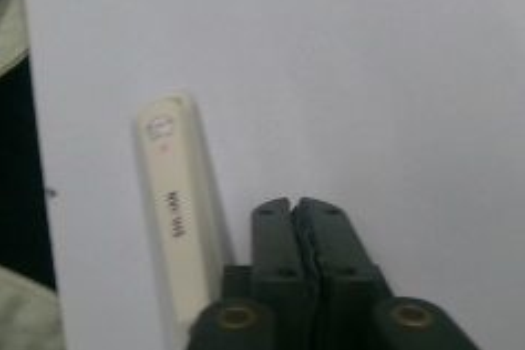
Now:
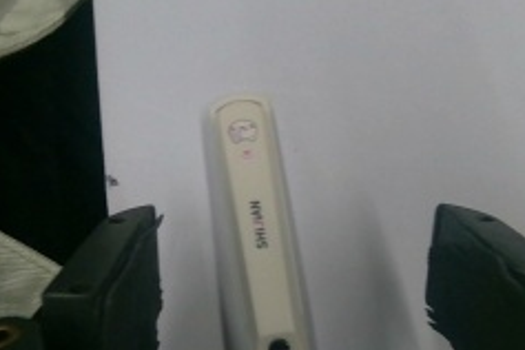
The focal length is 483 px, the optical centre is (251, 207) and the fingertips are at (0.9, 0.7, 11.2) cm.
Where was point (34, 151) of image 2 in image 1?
[13, 180]
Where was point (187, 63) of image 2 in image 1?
[113, 71]
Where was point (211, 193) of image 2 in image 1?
[141, 189]
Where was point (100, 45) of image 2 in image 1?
[35, 66]
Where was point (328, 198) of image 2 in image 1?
[247, 181]
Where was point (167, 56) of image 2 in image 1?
[95, 68]
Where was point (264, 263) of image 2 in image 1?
[180, 251]
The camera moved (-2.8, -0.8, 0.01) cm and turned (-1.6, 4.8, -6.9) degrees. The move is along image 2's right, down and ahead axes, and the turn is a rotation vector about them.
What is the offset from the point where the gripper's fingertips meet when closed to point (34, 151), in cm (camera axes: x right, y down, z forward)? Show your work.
In image 1: (13, 180)
Lens distortion: small
Corrected for the turn = (13, 180) rotated by (1.6, -4.8, 6.9) degrees = (-34, 133)
Disparity in x = -34 − 34 = -68 px
Pixels from centre = -34 − 251 = -285 px
Depth = (focal length × move right − pixels from centre × move ahead) ÷ disparity = (483 × (-2.8) − (-285) × 0.01) ÷ (-68) = (-1352.4 − (-2.85)) ÷ (-68) = -1349.55 ÷ (-68) = 19.8 cm
Right of the camera = (x − centre x) × depth ÷ focal length = (34 − 251) × 19.8 ÷ 483 = -8.9 cm
Down from the camera = (y − centre y) × depth ÷ focal length = (151 − 207) × 19.8 ÷ 483 = -2.3 cm
Offset = (right, down, depth) − fingertips = (-8.9, -2.3, 19.8) − (0.9, 0.7, 11.2) = (-9.8, -3.0, 8.6) cm
Between the fingers? no
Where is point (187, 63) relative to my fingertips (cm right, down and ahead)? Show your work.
In image 1: (113, 71)
Lens distortion: small
Corrected for the turn = (113, 71) rotated by (1.6, -4.8, 6.9) degrees = (86, 34)
Disparity in x = 86 − 187 = -101 px
Pixels from centre = 86 − 251 = -165 px
Depth = (focal length × move right − pixels from centre × move ahead) ÷ disparity = (483 × (-2.8) − (-165) × 0.01) ÷ (-101) = (-1352.4 − (-1.65)) ÷ (-101) = -1350.75 ÷ (-101) = 13.4 cm
Right of the camera = (x − centre x) × depth ÷ focal length = (187 − 251) × 13.4 ÷ 483 = -1.8 cm
Down from the camera = (y − centre y) × depth ÷ focal length = (63 − 207) × 13.4 ÷ 483 = -4.0 cm
Offset = (right, down, depth) − fingertips = (-1.8, -4.0, 13.4) − (0.9, 0.7, 11.2) = (-2.7, -4.7, 2.2) cm
Between the fingers? no
